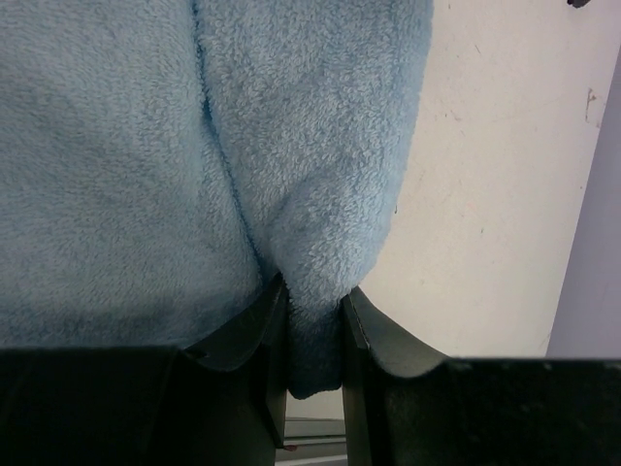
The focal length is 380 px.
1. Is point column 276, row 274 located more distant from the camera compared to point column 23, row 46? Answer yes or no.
yes
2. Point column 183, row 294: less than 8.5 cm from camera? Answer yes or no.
no
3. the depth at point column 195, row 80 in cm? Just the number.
12.9
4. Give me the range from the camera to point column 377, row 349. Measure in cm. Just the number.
7.8
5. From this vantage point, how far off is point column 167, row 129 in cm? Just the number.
12.1
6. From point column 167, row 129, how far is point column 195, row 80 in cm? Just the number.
2.2
